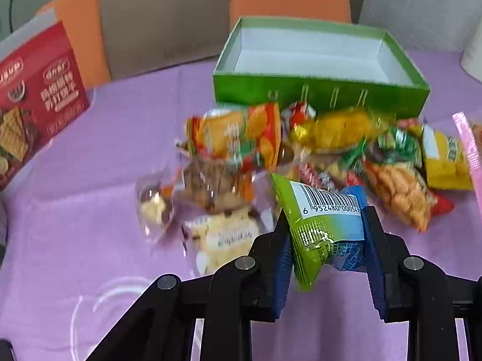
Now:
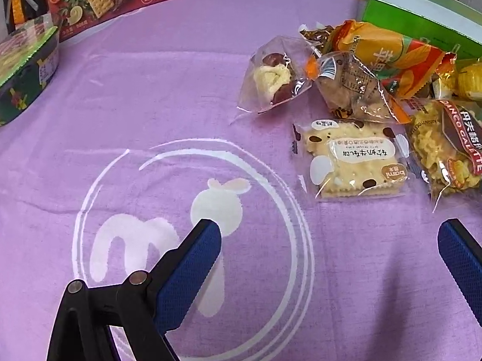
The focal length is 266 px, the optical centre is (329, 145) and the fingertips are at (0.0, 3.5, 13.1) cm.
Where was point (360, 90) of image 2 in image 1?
[208, 188]
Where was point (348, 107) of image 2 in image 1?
[209, 203]
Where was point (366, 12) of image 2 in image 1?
[216, 88]
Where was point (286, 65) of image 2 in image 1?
[157, 195]
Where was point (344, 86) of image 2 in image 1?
[198, 188]
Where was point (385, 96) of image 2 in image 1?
[232, 184]
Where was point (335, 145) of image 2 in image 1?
[211, 239]
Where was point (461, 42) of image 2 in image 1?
[310, 84]
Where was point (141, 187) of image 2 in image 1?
[99, 324]
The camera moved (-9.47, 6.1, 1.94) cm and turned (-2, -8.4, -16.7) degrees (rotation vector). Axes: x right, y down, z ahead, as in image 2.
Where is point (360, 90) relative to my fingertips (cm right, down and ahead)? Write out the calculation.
Match in image 1: (208, 188)
Lens distortion: too large to triangulate
Depth by eye ~ 18.2 cm
Right of the camera = (x - centre x) * depth / focal length = (360 - 329) * 18.2 / 266 = 2.1 cm
Down from the camera = (y - centre y) * depth / focal length = (90 - 145) * 18.2 / 266 = -3.8 cm
Offset = (right, down, depth) - fingertips = (2.1, -3.8, 18.2) - (0.0, 3.5, 13.1) = (2.1, -7.3, 5.1) cm
Between the fingers? no
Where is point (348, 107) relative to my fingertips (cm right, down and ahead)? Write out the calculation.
Match in image 1: (209, 203)
Lens distortion: too large to triangulate
Depth by eye ~ 18.5 cm
Right of the camera = (x - centre x) * depth / focal length = (348 - 329) * 18.5 / 266 = 1.3 cm
Down from the camera = (y - centre y) * depth / focal length = (107 - 145) * 18.5 / 266 = -2.6 cm
Offset = (right, down, depth) - fingertips = (1.3, -2.6, 18.5) - (0.0, 3.5, 13.1) = (1.3, -6.1, 5.4) cm
Between the fingers? no
